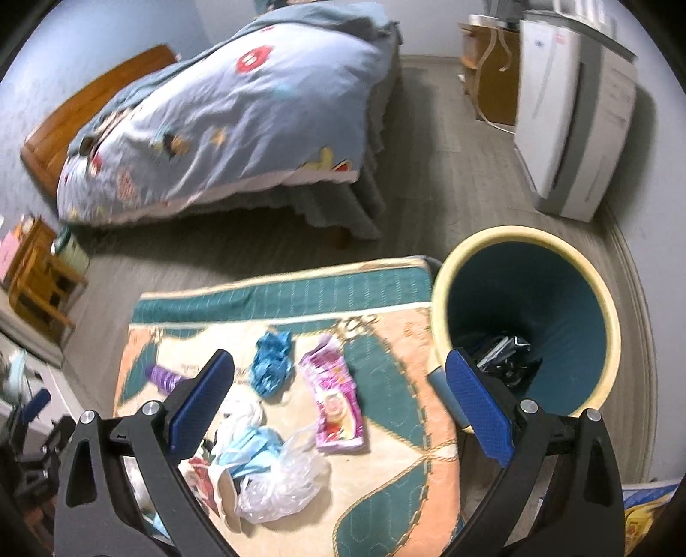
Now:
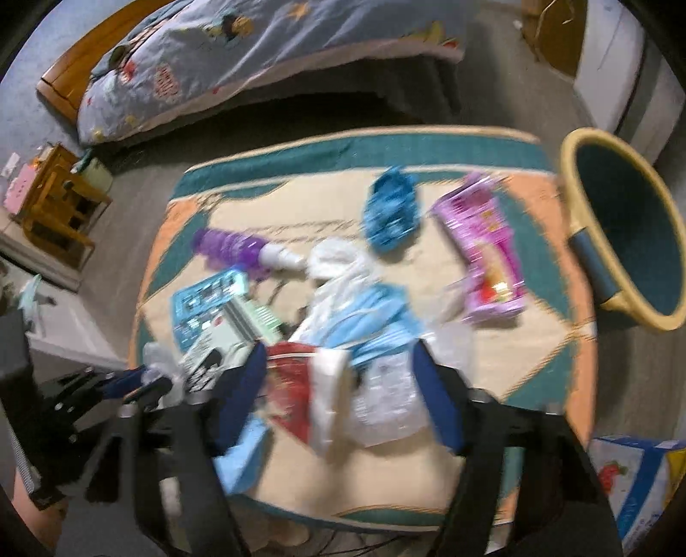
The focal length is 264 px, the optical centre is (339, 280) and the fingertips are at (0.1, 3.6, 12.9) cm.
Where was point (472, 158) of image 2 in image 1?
[348, 301]
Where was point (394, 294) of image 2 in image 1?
[262, 433]
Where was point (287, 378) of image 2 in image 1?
[202, 477]
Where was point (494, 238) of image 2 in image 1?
[342, 389]
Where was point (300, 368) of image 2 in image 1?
[204, 475]
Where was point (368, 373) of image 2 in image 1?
[243, 483]
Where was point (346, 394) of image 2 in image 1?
[229, 493]
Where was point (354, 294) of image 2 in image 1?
[242, 429]
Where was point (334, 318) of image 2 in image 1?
[230, 444]
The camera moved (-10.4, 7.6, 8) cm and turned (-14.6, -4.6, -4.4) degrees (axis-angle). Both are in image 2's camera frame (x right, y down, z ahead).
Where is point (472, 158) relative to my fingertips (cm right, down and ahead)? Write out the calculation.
Match in image 1: (348, 301)
Lens distortion: too large to triangulate
Estimated depth ≈ 23.0 cm
Right of the camera ≈ 14.0 cm
Down from the camera ≈ -12.9 cm
From the fingertips = (right, down, depth) − fingertips = (14.0, -12.9, 23.0) − (0.1, 3.6, 12.9) = (13.9, -16.5, 10.1) cm
Between the fingers? no
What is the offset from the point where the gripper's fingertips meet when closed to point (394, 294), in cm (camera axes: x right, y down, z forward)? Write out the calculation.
Match in image 1: (262, 433)
Lens distortion: too large to triangulate
Estimated depth ≈ 17.8 cm
Right of the camera = (x − centre x) × depth / focal length = (394 − 339) × 17.8 / 264 = 3.7 cm
Down from the camera = (y − centre y) × depth / focal length = (294 − 280) × 17.8 / 264 = 0.9 cm
From the fingertips = (right, down, depth) − fingertips = (3.7, 0.9, 17.8) − (0.1, 3.6, 12.9) = (3.6, -2.7, 4.9) cm
Between the fingers? no
